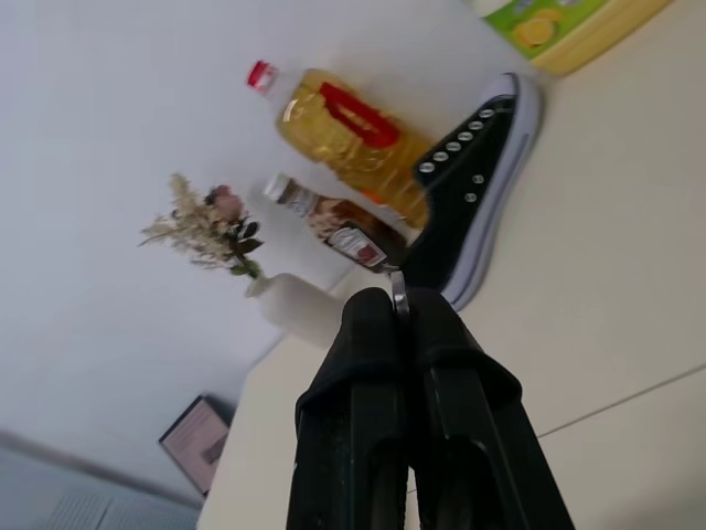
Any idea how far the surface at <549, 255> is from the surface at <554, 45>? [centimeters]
~21.4 cm
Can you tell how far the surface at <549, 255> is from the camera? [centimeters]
It's 32.7 cm away.
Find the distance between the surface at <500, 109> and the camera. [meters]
Its depth is about 0.424 m.
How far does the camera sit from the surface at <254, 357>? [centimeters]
It's roughly 91.1 cm from the lens.
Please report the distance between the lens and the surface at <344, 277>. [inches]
27.8 in from the camera.
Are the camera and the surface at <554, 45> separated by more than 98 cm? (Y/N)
N
